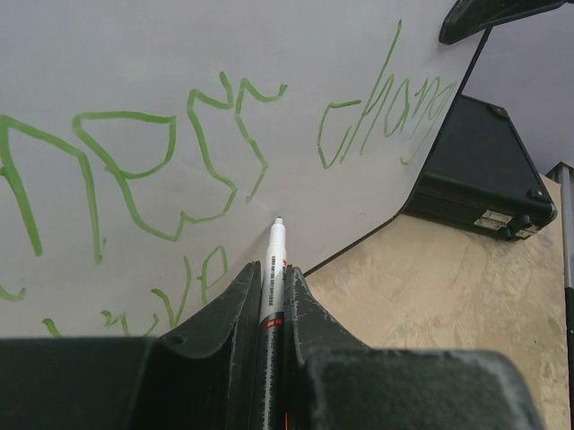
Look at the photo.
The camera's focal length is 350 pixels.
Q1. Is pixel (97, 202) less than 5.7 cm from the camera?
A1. No

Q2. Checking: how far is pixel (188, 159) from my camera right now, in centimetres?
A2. 13.0 cm

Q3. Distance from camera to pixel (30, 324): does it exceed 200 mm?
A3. No

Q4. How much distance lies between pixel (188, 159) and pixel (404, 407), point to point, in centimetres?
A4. 11.7 cm

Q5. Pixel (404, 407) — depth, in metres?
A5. 0.032 m

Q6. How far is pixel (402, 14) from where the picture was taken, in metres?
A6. 0.155 m

